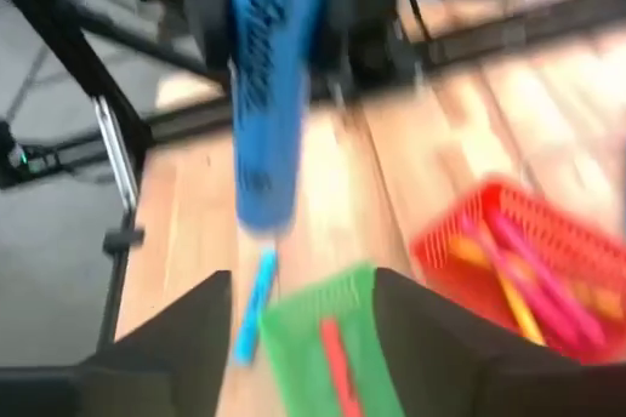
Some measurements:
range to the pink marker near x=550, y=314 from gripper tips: 0.307 m
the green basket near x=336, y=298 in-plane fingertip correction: Right by 0.054 m and down by 0.142 m
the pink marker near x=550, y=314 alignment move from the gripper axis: Right by 0.220 m and down by 0.128 m
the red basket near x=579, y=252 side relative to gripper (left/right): Right
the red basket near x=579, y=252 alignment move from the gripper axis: Right by 0.250 m and down by 0.085 m
